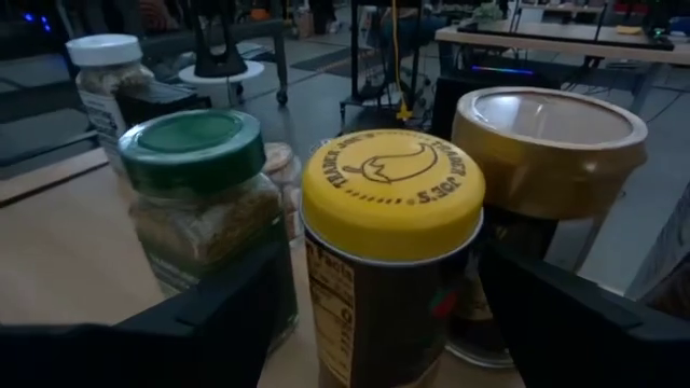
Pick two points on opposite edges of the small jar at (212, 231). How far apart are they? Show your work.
Physical span ≈ 5.0 cm
Endpoints: (142, 244), (282, 220)
Apparent span = √((282 - 142)² + (244 - 220)²) = 142 px
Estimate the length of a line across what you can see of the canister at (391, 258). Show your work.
Physical span ≈ 3.9 cm
Endpoints: (307, 258), (465, 258)
Apparent span = 465 - 307 = 158 px
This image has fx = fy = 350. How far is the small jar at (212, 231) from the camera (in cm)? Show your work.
Distance from the camera = focal length × physical span / apparent span = 350 × 5.0 / 142 = 12.3 cm
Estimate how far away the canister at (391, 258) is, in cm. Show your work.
Distance from the camera = focal length × physical span / apparent span = 350 × 3.9 / 158 = 8.6 cm
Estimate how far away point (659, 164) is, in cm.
223.4
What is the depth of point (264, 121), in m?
2.807
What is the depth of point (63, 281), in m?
0.201
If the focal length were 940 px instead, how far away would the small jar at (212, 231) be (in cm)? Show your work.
Distance from the camera = focal length × physical span / apparent span = 940 × 5.0 / 142 = 33.1 cm
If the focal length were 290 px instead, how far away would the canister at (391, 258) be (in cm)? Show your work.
Distance from the camera = focal length × physical span / apparent span = 290 × 3.9 / 158 = 7.2 cm
